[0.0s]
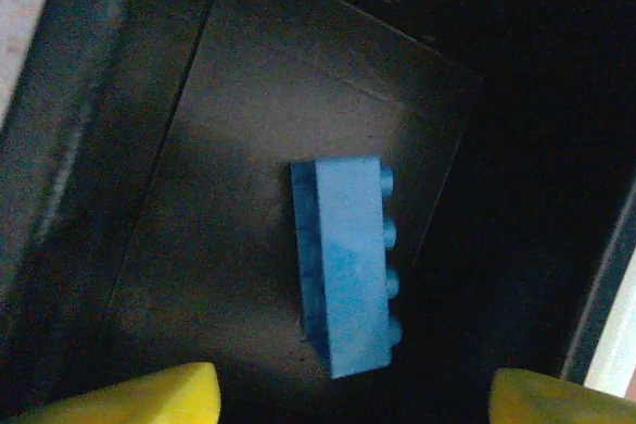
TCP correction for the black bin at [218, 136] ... 4.5 centimetres left and 3.8 centimetres up
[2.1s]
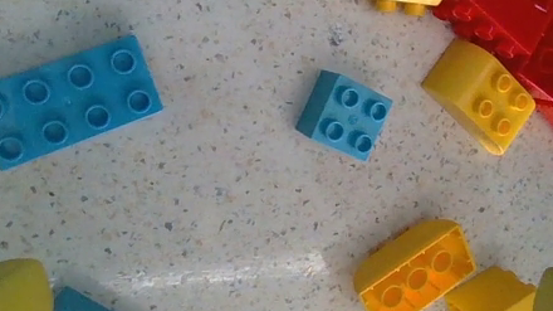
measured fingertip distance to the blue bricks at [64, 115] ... 12.5 centimetres
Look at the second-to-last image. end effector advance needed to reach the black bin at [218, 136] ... 7.0 centimetres
